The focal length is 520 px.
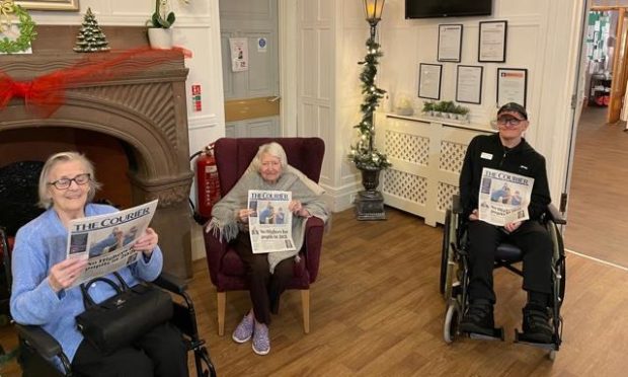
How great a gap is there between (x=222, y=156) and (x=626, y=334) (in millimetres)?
2415

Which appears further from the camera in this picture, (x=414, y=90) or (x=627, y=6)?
(x=627, y=6)

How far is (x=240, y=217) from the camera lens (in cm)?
270

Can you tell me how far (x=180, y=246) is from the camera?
3.39 m

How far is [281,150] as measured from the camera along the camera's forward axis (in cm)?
282

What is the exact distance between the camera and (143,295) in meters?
1.95

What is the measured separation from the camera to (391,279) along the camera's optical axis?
348 cm

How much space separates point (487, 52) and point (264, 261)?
2432mm

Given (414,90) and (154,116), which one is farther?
(414,90)

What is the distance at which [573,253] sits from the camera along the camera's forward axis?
3855 millimetres

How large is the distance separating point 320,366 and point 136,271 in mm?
1044

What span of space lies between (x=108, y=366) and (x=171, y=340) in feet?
0.81

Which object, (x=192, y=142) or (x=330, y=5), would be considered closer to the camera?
(x=192, y=142)

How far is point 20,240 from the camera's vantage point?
1808mm

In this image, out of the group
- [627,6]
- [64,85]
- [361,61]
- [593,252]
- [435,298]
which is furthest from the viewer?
[627,6]

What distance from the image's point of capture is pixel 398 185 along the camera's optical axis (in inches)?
183

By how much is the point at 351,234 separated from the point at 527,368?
190cm

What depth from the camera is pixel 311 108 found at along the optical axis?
15.6 feet

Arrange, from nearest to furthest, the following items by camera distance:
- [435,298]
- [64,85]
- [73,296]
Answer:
1. [73,296]
2. [64,85]
3. [435,298]

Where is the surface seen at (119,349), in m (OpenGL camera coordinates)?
(-0.69, -0.57, -1.85)

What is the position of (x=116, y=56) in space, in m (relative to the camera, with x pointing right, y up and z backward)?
(-1.08, 0.73, -2.88)

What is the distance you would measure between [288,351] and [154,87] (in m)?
1.65

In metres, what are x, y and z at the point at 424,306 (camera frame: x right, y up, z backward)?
(0.66, -0.71, -3.14)
